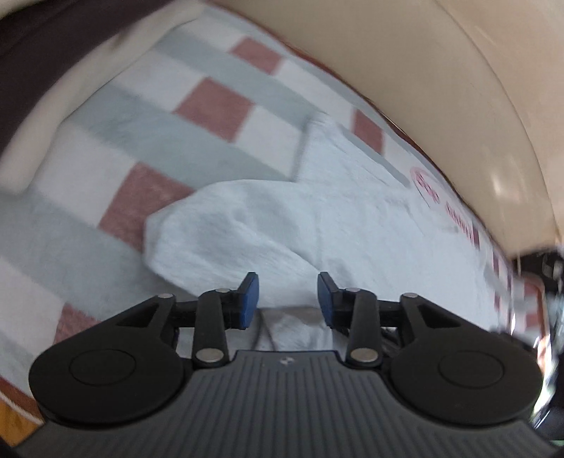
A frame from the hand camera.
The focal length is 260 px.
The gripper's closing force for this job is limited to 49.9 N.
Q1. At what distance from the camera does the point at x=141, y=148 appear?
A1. 19.1 cm.

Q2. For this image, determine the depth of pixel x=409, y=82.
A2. 36.0 cm.

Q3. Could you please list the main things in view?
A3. checked fabric, pale grey cloth, black gripper, beige padded surfaces

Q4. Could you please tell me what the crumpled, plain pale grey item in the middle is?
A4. a piece of cloth

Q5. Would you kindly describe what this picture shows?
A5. A black gripper with blue-tipped fingers is at a crumpled pale grey cloth lying on a checked fabric between beige padded surfaces.

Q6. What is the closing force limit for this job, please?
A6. 49.9 N

